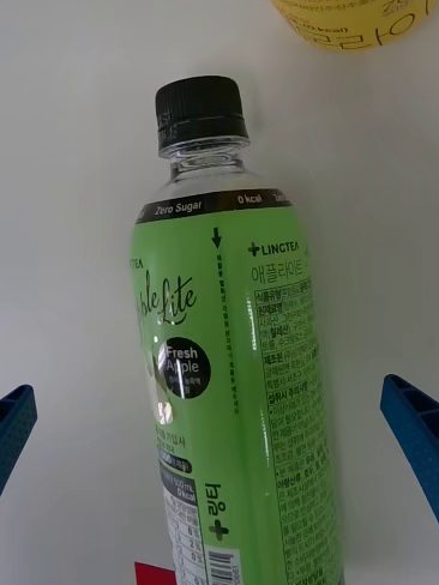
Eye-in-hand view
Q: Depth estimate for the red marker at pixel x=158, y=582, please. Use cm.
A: 25.3 cm
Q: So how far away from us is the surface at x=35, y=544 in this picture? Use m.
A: 0.284 m
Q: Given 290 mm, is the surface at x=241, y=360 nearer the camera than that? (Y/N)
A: Y
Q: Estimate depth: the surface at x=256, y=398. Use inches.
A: 5.7 in
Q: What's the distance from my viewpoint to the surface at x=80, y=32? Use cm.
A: 20.8 cm
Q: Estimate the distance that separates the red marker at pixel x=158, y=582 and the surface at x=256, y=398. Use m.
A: 0.165 m
